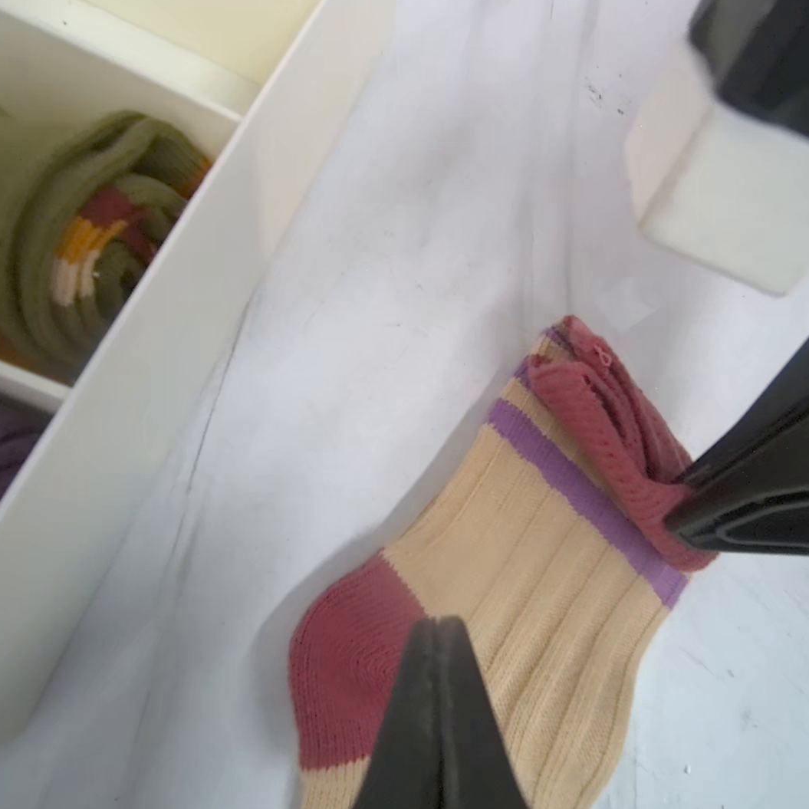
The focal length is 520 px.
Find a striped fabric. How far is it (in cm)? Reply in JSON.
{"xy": [540, 549], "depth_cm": 17.5}
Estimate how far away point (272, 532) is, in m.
0.160
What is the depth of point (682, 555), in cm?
16.6
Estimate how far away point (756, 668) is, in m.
0.187
